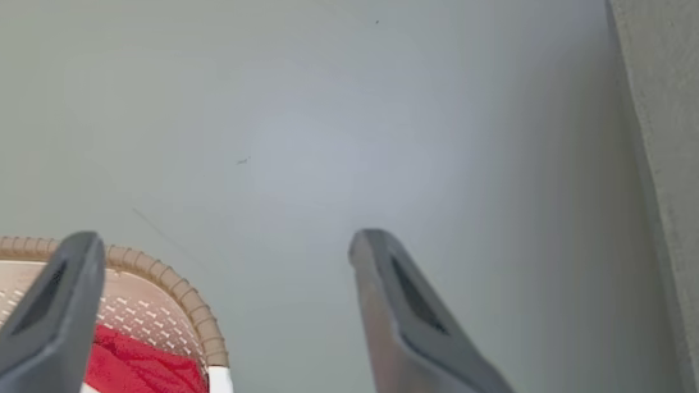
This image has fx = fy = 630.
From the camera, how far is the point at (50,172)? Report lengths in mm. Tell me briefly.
I'd estimate 452 millimetres.
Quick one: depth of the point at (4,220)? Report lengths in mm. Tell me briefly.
Approximately 433 millimetres.
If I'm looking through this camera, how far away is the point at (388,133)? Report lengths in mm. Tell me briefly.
It's 464 millimetres away.
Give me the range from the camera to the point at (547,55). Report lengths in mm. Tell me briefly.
That's 490 millimetres.
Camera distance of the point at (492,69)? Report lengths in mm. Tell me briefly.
Somewhere near 486 millimetres.
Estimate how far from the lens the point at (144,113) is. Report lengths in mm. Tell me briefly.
I'd say 474 millimetres.
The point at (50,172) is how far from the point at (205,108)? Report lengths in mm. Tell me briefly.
Around 130 millimetres.
